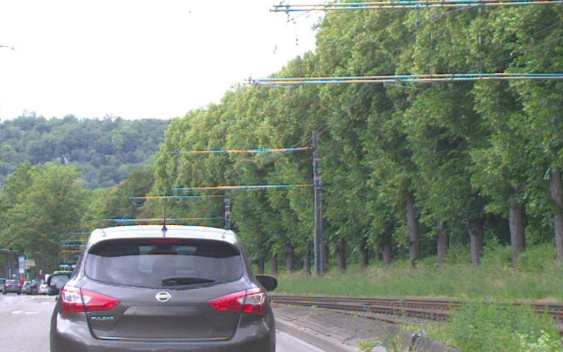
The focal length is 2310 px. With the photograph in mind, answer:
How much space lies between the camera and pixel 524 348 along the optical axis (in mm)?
20161

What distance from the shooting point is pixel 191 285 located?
56.4 ft

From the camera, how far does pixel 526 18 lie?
66202mm

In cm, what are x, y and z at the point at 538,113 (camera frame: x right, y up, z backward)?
(809, 194, -7295)

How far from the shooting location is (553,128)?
6838cm

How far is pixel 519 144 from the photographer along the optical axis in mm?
74381

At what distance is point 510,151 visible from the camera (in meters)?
78.2

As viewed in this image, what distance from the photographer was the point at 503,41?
71.0 meters

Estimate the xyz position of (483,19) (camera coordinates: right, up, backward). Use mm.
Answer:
(6339, 4887, -72980)

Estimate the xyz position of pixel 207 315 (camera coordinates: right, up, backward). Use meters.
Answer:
(-0.54, -1.02, -16.95)

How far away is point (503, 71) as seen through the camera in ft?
244

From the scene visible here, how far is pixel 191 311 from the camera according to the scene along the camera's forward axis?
17.0 metres
